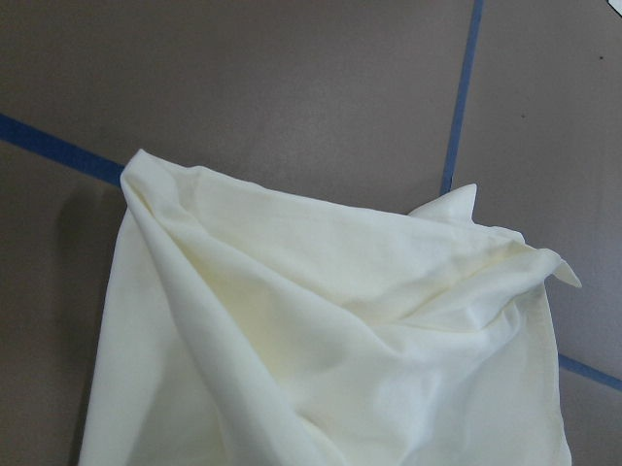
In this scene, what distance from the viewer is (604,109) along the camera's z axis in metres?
0.46

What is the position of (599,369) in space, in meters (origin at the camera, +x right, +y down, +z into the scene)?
(0.253, 0.118, 0.397)

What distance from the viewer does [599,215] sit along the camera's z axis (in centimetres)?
43.1

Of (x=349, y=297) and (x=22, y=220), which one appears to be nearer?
(x=22, y=220)

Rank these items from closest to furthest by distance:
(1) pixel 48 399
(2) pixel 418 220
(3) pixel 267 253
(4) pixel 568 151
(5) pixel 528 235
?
(1) pixel 48 399 → (3) pixel 267 253 → (2) pixel 418 220 → (5) pixel 528 235 → (4) pixel 568 151

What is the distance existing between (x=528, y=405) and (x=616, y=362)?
0.16m

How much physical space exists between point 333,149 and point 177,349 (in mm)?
141

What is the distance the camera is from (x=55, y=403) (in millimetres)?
175

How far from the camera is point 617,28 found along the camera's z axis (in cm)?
50.4

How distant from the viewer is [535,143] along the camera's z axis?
0.38 metres

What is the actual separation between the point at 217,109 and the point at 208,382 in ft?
0.43

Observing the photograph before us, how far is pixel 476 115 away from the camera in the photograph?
1.133 ft

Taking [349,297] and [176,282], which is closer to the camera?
[176,282]

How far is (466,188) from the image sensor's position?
310mm

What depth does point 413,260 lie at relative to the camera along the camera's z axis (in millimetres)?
275

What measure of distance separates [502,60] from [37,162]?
0.35m

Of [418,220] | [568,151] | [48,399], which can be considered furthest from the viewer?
[568,151]

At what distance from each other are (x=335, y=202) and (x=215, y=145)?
76 mm

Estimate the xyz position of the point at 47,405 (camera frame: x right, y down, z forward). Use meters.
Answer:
(-0.102, 0.066, 0.174)

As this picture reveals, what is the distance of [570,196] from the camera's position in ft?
1.33

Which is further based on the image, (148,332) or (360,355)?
(360,355)

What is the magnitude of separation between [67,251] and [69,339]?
1.38 inches

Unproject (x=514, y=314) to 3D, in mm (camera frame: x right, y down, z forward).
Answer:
(143, 55, 318)
